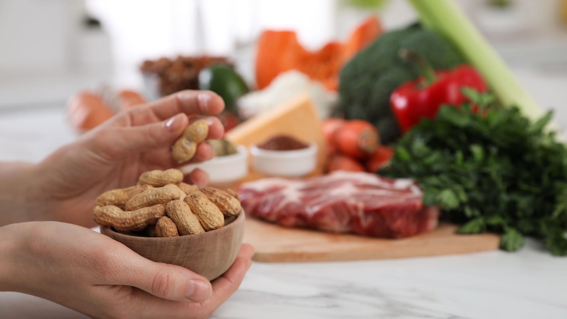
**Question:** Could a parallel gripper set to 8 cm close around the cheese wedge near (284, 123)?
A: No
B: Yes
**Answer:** A

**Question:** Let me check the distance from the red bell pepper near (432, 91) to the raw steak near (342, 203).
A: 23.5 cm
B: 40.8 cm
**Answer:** A

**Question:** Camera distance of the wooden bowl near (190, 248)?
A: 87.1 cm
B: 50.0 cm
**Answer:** B

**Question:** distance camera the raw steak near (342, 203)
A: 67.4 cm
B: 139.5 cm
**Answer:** A

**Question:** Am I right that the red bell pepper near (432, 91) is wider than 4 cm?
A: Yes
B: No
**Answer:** A

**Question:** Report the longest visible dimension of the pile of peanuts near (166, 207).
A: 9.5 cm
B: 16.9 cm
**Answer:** A

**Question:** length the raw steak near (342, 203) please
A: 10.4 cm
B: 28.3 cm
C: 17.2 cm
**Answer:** C

